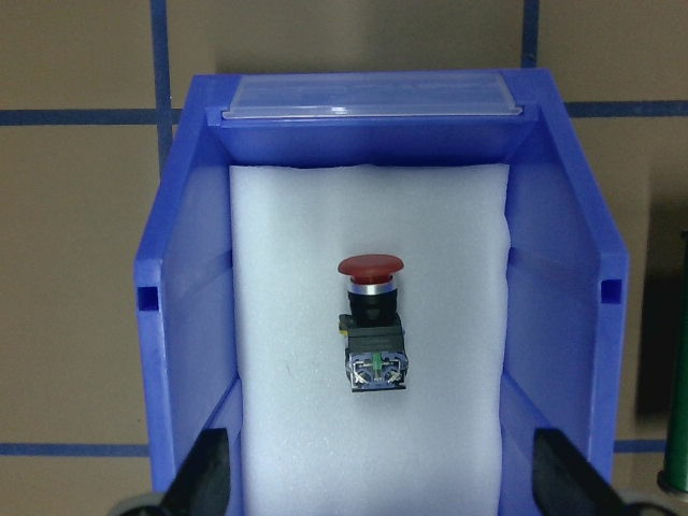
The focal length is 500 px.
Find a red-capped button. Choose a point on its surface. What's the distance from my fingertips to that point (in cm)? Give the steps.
Where the fingertips would meet: pixel (385, 438), depth ≈ 16.0 cm
Red-capped button: pixel (369, 269), depth ≈ 27.8 cm
Forward = object depth − fingertip depth = 27.8 − 16.0 = 11.8 cm
Right of the fingertips ≈ 0.0 cm
Down from the fingertips ≈ -5.2 cm
Distance = √(forward² + right² + down²) = √(11.8² + 0.0² + (-5.2)²) = 12.9 cm
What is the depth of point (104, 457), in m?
0.37
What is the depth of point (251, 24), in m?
0.32
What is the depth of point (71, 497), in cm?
37.1
